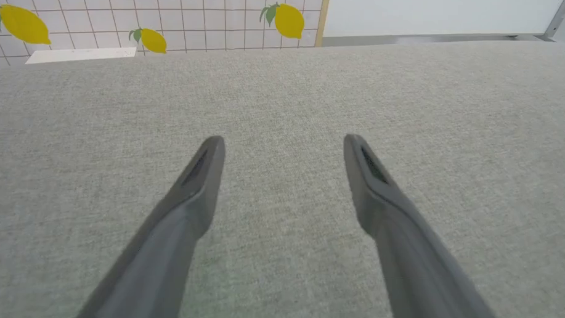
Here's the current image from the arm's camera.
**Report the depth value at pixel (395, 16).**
I'd estimate 98.3 centimetres.

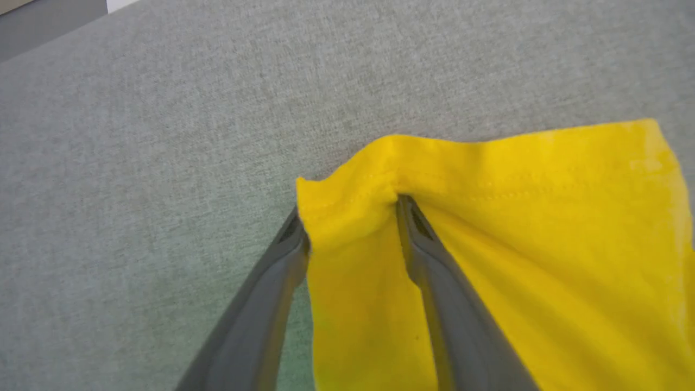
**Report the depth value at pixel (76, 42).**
I'd estimate 10.7 centimetres.

